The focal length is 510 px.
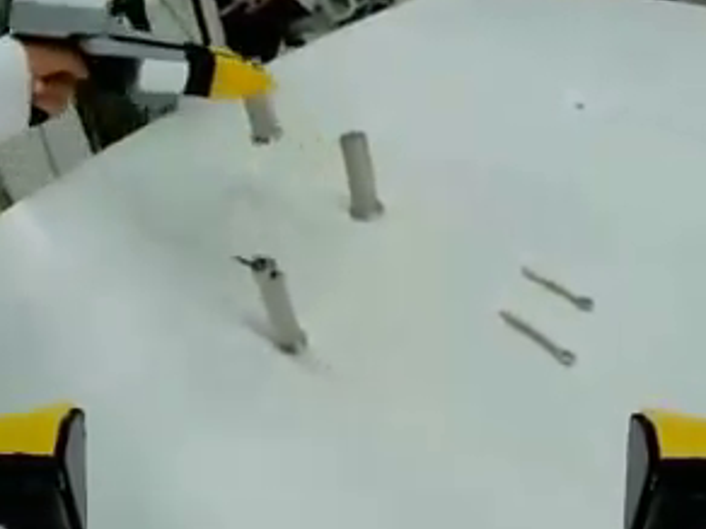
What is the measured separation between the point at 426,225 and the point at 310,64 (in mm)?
444

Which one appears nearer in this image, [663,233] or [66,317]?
[663,233]

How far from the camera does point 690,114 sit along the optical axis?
42.2 centimetres

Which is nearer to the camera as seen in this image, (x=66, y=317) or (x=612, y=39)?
(x=66, y=317)

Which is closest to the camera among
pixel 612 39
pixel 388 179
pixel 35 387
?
pixel 35 387

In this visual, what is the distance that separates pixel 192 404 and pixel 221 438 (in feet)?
0.103

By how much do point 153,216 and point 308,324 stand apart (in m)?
0.215

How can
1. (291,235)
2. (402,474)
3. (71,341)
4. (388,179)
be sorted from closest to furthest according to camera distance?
(402,474) < (71,341) < (291,235) < (388,179)

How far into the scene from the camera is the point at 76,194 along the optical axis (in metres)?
0.498

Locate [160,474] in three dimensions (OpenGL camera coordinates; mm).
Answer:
(-96, -112, -236)

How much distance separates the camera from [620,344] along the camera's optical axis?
0.252m

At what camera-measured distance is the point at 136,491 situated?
0.750 feet

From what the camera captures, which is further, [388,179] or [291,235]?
[388,179]

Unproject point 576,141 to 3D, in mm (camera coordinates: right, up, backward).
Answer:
(202, 105, -418)

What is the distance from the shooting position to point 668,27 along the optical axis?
638 mm

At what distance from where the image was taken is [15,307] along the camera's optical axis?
0.359 m

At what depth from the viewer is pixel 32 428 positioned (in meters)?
0.063

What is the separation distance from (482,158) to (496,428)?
259mm

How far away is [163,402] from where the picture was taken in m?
0.274

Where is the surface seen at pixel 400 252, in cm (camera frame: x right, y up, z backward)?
(3.2, 0.8, -34.7)

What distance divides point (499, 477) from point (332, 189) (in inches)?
10.91

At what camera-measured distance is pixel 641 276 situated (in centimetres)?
28.4

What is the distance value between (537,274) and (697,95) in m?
0.357
